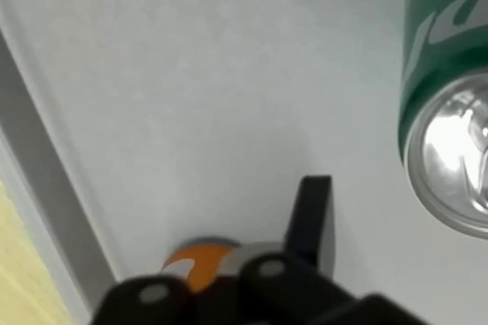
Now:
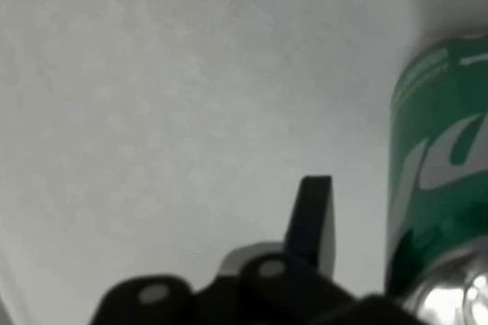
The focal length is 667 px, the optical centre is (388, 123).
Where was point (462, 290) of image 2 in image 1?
[458, 116]
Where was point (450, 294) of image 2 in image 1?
[449, 120]
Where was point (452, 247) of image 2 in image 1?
[449, 81]
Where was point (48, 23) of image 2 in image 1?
out of view
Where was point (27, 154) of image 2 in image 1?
[92, 39]
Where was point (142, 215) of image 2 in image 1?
[188, 96]
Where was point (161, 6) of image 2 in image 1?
out of view
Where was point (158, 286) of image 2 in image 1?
on the gripper
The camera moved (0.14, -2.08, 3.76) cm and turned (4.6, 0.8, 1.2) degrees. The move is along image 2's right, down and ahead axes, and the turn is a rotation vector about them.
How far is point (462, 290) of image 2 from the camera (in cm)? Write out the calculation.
Match in image 1: (458, 116)
Lens distortion: small
Without the rotation = (458, 116) rotated by (-4.6, -0.8, -1.2) degrees = (449, 168)
Shift in y = 168 - 290 = -122 px
Pixels from centre = 168 - 123 = 45 px
Depth = (focal length × move down - pixels from centre × move ahead) / shift = (667 × (-2.08) - 45 × 3.76) / (-122) = (-1387.36 - 169.2) / (-122) = -1556.56 / (-122) = 12.8 cm
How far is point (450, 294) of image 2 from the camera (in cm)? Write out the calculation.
Match in image 1: (449, 120)
Lens distortion: small
Without the rotation = (449, 120) rotated by (-4.6, -0.8, -1.2) degrees = (440, 172)
Shift in y = 172 - 294 = -122 px
Pixels from centre = 172 - 123 = 49 px
Depth = (focal length × move down - pixels from centre × move ahead) / shift = (667 × (-2.08) - 49 × 3.76) / (-122) = (-1387.36 - 184.24) / (-122) = -1571.6 / (-122) = 12.9 cm
